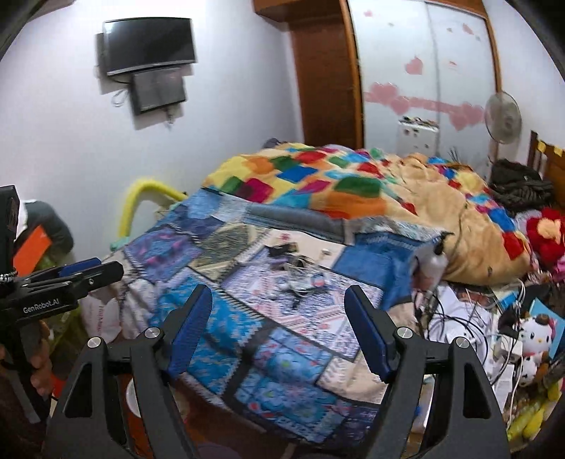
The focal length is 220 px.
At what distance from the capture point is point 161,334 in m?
0.079

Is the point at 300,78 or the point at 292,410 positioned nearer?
the point at 292,410

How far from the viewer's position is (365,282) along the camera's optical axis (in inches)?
16.63

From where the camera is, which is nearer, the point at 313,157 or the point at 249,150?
the point at 313,157

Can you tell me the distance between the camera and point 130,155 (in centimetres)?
107.9

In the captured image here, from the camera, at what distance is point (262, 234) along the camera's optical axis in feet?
2.034

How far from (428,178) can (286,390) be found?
1.045 metres

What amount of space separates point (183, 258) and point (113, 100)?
1.145m

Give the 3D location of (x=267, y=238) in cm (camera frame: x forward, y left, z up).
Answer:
(60.2, 2.4, -1.2)

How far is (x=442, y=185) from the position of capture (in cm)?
61.2

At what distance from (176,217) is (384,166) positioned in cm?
101.3

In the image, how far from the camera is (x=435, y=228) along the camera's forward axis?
46.2 centimetres

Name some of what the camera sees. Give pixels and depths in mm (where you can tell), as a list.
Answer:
- patchwork cover (247, 317): 399 mm
- fan (503, 116)

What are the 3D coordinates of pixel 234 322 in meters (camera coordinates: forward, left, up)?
(0.394, 0.080, -0.172)

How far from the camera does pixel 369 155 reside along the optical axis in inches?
42.10

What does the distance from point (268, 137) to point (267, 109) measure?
0.342 metres

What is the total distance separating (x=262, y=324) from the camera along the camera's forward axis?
1.255ft

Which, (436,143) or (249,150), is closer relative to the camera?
(436,143)
